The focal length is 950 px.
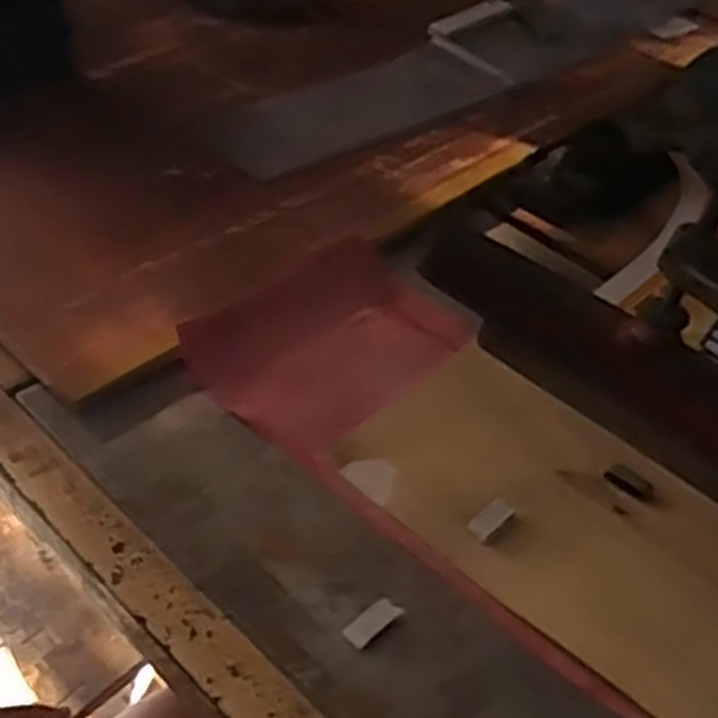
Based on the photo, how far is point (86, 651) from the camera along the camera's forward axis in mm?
1389

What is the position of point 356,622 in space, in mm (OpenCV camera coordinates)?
(-2, 129, 467)

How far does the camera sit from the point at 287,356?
606 mm

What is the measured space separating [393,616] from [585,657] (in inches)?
3.71

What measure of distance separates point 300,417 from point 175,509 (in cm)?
10.3

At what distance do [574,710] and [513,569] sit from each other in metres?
0.079

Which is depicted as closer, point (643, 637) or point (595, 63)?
point (643, 637)

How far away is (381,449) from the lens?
562 millimetres

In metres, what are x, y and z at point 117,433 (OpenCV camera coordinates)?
(-0.140, 0.043, 0.537)

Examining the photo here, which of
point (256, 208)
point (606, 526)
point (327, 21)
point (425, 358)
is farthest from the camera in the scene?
point (327, 21)

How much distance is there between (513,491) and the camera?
548 mm

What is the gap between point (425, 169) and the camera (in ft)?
2.559

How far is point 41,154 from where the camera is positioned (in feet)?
2.374

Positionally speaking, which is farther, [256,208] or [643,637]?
[256,208]

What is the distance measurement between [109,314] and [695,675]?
38.1 cm

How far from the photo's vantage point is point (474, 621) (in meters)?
0.488

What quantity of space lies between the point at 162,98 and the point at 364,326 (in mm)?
323

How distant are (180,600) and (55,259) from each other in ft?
0.895

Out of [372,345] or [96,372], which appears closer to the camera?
[96,372]

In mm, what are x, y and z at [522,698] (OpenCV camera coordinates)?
(75, 159, 459)

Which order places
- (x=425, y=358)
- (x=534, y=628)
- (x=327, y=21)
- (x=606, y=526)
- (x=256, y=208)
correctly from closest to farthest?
(x=534, y=628)
(x=606, y=526)
(x=425, y=358)
(x=256, y=208)
(x=327, y=21)

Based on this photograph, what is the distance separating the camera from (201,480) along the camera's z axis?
1.723 feet

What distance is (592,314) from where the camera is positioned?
50.0 centimetres
